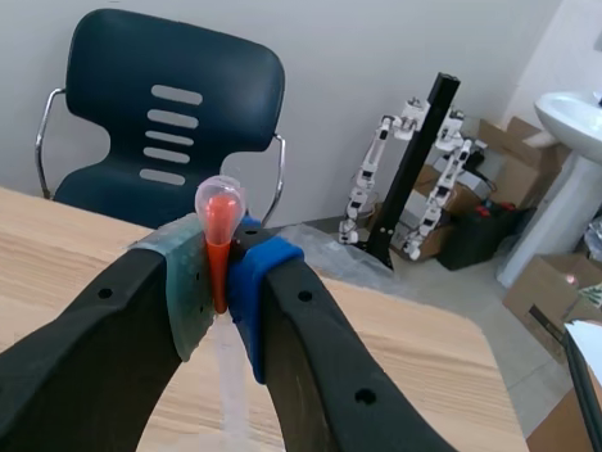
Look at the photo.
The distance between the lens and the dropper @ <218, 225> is 11.2 cm.
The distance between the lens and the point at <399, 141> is 185.8 cm.
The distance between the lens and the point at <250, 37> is 132.2 cm.
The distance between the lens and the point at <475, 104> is 210.0 cm.
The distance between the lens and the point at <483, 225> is 209.1 cm.
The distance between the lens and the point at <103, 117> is 106.1 cm.
